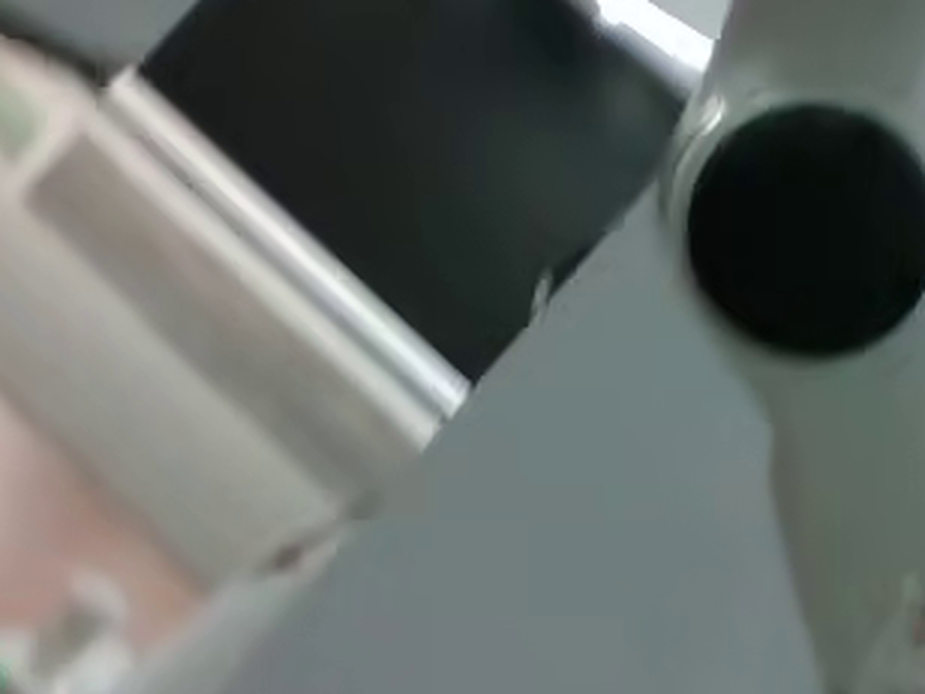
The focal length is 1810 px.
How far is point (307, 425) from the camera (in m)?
4.462
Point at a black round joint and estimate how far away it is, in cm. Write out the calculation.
Pixel: (806, 229)
Opposite edges: (812, 103), (812, 356)
Apparent size = 356 − 103 = 253 px
True size ≈ 5.2 cm
Depth = focal length × true size / apparent size = 1810 × 5.2 / 253 = 37.2 cm
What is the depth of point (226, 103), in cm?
526.8
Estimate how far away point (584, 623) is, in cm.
74.9
